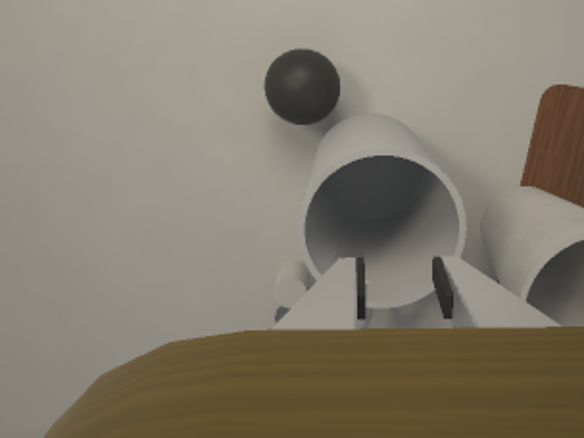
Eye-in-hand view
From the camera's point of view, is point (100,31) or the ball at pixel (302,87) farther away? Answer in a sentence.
Of the ball at pixel (302,87) and point (100,31), the camera is farther from point (100,31).
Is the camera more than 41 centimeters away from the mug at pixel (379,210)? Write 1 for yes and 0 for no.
0
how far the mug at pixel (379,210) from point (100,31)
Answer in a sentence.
Measured in 3D, the distance from the mug at pixel (379,210) to point (100,31) is 19.8 centimeters.
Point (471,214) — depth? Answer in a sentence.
The photo places point (471,214) at a depth of 32.3 centimeters.
